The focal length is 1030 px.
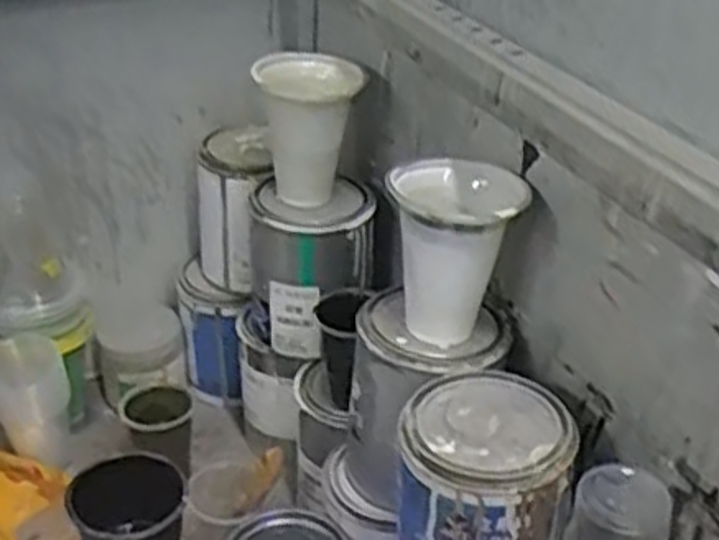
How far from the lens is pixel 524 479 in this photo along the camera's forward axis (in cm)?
59.1

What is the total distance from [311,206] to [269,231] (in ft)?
0.176

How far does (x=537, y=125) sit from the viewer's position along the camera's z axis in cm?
58.7

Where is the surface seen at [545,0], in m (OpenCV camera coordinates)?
(0.117, -0.169, 0.646)

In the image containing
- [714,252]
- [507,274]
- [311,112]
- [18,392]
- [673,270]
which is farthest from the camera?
[18,392]

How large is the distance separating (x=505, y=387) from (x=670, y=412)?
11.1 centimetres

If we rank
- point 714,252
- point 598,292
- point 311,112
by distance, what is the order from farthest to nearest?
point 311,112
point 598,292
point 714,252

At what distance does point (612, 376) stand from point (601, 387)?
26mm

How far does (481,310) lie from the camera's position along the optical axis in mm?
713

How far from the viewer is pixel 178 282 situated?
1.020 metres

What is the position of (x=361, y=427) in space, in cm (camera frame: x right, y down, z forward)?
(0.1, 11.4, 75.0)

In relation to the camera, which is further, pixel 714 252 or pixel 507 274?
pixel 507 274

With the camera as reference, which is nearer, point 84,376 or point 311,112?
point 311,112

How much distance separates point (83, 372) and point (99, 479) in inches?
11.75

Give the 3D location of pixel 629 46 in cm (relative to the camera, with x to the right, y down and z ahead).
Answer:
(15.1, -12.5, 57.8)

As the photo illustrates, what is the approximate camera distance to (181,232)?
3.272 ft

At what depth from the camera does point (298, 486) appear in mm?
907

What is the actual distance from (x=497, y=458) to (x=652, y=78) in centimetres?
23.3

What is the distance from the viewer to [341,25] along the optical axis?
1.002 m

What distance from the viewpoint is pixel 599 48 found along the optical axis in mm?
603

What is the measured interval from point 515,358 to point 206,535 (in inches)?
12.03

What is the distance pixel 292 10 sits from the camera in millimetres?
975

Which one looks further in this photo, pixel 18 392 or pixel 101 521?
pixel 18 392
